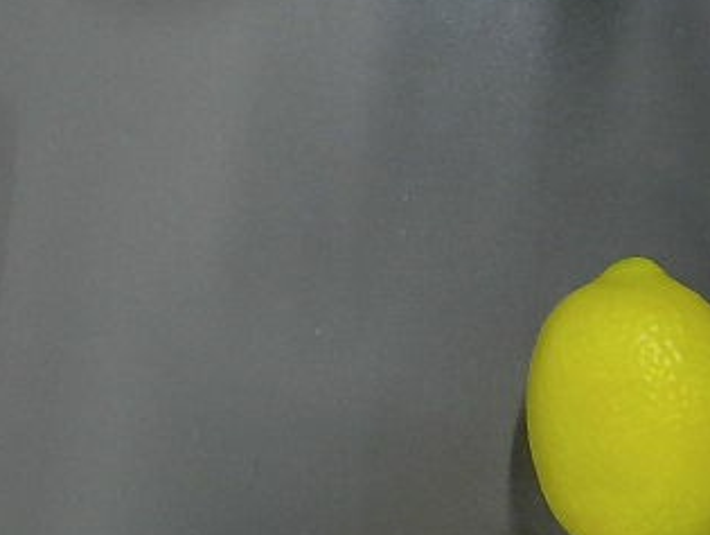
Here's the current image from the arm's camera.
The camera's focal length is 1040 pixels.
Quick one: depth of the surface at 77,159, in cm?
37.0 centimeters
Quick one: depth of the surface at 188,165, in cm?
36.7 centimeters
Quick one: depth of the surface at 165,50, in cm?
37.3 centimeters
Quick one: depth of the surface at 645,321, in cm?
29.0 centimeters
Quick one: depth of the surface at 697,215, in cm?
34.9 centimeters
